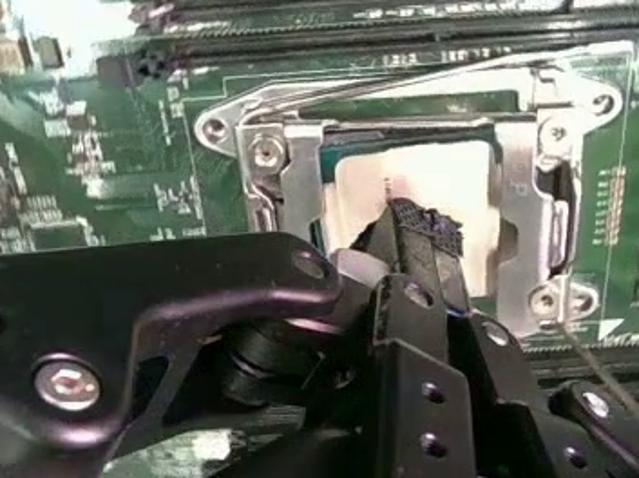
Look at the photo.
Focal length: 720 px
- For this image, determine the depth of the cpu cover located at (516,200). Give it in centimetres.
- I'd estimate 17.1cm.
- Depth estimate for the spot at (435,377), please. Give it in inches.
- 3.7in, roughly.
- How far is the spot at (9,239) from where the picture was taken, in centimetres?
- Roughly 19.3cm from the viewpoint.
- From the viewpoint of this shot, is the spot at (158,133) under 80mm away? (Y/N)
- N
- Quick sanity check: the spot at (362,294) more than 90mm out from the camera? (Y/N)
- Y
